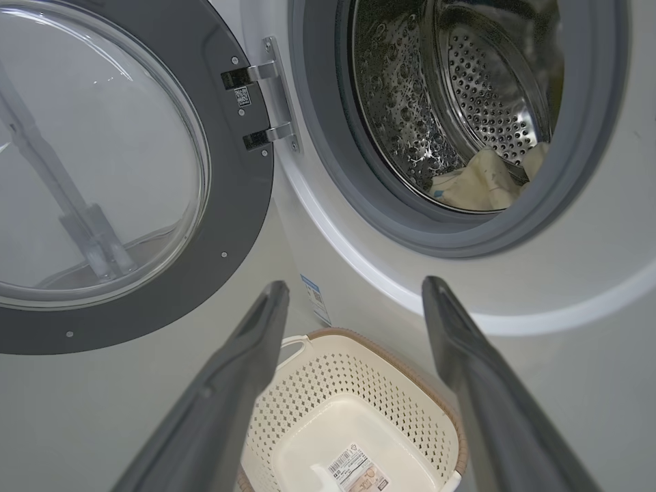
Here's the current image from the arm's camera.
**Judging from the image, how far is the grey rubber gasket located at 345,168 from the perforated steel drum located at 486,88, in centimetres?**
~34.4 centimetres.

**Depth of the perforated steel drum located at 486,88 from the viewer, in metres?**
~0.566 metres.

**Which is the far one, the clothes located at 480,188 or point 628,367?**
The clothes located at 480,188.

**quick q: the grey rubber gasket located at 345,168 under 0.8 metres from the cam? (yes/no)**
Yes.

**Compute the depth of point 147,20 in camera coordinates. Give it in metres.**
~0.347 metres.

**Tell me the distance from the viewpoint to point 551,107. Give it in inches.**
~19.7 inches.

